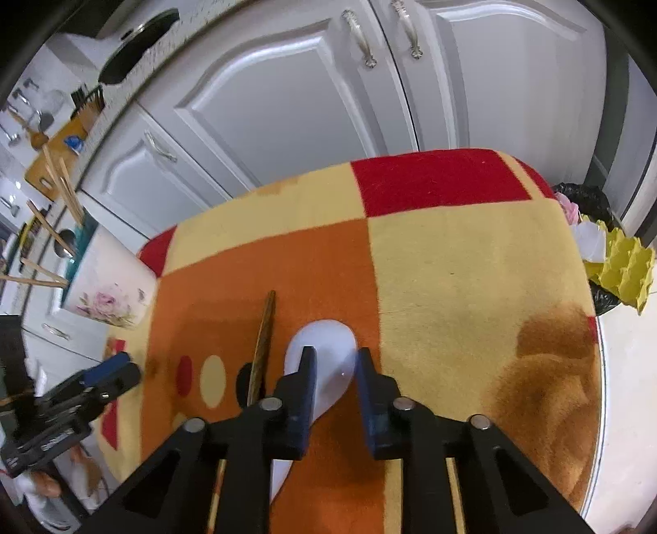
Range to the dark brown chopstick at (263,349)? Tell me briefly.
Roughly 0.162 meters from the viewpoint.
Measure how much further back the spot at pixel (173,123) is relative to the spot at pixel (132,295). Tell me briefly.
0.114 meters behind.
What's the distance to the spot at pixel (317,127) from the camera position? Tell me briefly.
About 0.389 meters.
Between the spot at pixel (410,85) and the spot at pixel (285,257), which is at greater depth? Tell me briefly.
The farther one is the spot at pixel (410,85).
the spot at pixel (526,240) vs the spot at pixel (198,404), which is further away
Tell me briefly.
That would be the spot at pixel (198,404).
